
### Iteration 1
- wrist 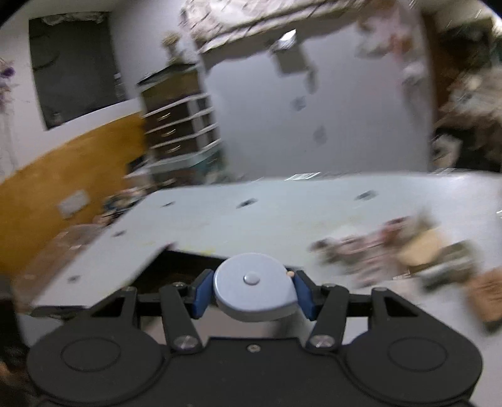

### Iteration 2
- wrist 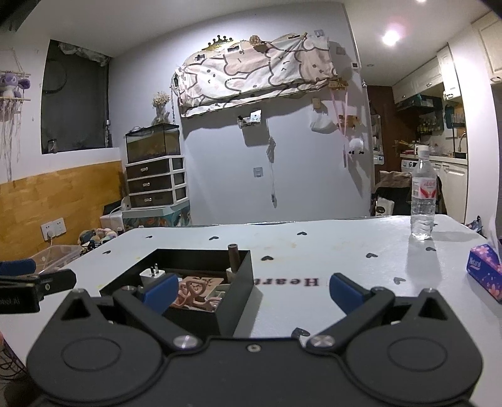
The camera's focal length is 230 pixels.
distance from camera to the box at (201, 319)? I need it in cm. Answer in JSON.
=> {"estimate_cm": 23.8}
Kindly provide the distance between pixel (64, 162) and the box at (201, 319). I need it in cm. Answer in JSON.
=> {"estimate_cm": 136.8}
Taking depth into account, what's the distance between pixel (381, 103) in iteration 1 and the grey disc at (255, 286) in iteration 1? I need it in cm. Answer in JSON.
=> {"estimate_cm": 109.6}
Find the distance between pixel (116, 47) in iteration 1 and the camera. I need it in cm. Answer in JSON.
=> {"estimate_cm": 105.7}
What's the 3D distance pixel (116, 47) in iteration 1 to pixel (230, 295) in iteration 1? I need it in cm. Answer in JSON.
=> {"estimate_cm": 180.0}
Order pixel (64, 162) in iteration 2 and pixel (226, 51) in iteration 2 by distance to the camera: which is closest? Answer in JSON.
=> {"estimate": "pixel (64, 162) in iteration 2"}
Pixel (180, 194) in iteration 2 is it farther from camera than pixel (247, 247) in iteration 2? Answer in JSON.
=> {"estimate": true}
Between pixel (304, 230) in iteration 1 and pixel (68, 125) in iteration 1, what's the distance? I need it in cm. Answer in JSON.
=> {"estimate_cm": 127.3}
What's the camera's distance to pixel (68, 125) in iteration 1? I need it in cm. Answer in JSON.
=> {"estimate_cm": 85.5}
